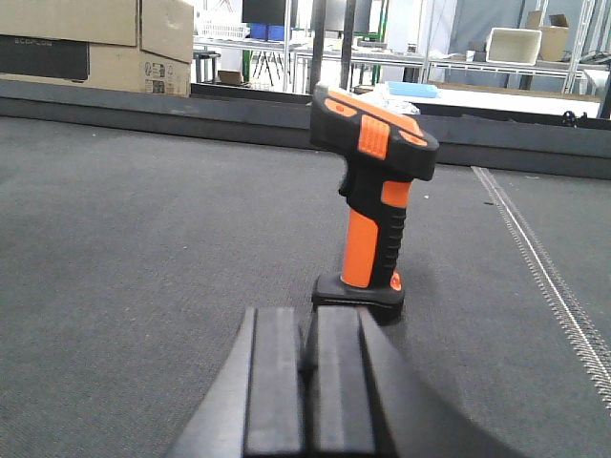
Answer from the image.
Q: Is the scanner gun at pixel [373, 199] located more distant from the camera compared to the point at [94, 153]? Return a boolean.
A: False
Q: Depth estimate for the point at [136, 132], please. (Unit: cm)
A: I'd estimate 97.1 cm.
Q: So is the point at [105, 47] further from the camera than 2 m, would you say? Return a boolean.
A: False
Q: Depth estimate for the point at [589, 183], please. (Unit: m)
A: Close to 0.796 m.
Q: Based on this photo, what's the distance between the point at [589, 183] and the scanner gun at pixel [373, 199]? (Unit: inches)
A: Around 24.1 in.
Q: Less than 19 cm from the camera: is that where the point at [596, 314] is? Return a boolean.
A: False
